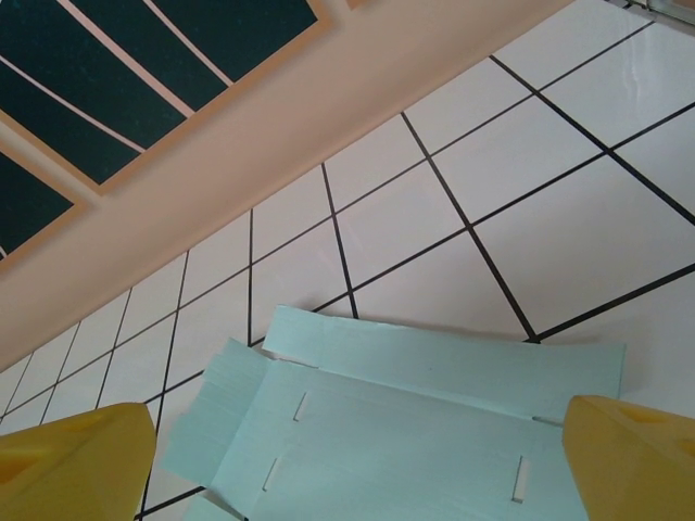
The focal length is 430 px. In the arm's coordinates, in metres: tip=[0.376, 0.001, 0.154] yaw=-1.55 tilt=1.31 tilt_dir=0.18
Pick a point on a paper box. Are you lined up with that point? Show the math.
Paper box: at (424, 418)
Going straight down, the gripper lands: below the image
Gap right in the image ≈ -0.039 m
Gap up in the image ≈ 0.069 m
Image right, in the arm's axes = (cos(yaw), sin(yaw)) = (cos(-1.55), sin(-1.55)) = (0.021, -1.000)
Image up, in the arm's axes = (-sin(yaw), cos(yaw)) = (1.000, 0.021)
Move = gap right × image right + gap up × image up = -0.039 × (0.021, -1.000) + 0.069 × (1.000, 0.021) = (0.068, 0.040) m
Goal = tip + move = (0.376, 0.001) + (0.068, 0.040) = (0.444, 0.041) m
Length of the move = √(0.068² + 0.040²) = 0.079 m
Lined up (within 0.02 m)? 0.079 ≥ 0.02, so no
